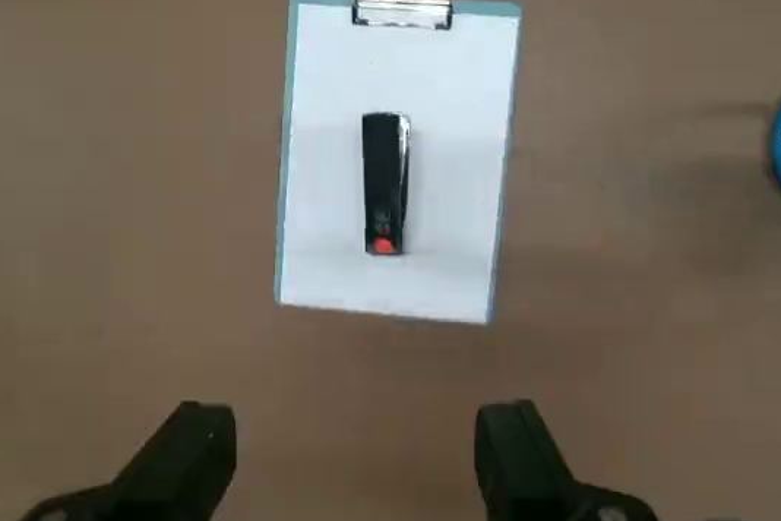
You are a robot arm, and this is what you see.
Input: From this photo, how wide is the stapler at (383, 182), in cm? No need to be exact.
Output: 4
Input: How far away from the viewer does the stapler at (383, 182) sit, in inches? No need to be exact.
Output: 20
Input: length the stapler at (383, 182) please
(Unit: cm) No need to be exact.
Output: 13
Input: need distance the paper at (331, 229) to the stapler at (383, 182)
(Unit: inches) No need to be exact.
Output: 4
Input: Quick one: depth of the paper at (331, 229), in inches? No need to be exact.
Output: 22
